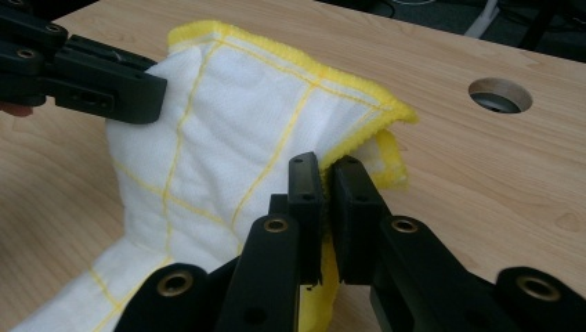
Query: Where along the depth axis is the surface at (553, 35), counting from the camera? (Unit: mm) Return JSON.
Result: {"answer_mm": 1283}
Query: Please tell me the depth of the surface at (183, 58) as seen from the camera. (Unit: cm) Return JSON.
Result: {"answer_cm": 12.3}
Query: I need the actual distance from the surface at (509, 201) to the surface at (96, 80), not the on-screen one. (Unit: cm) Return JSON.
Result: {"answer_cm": 24.1}
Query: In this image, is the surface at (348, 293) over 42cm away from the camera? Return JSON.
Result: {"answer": false}
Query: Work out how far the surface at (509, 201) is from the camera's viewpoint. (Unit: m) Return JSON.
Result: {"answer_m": 0.195}
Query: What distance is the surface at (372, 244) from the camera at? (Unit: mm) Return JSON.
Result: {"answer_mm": 75}
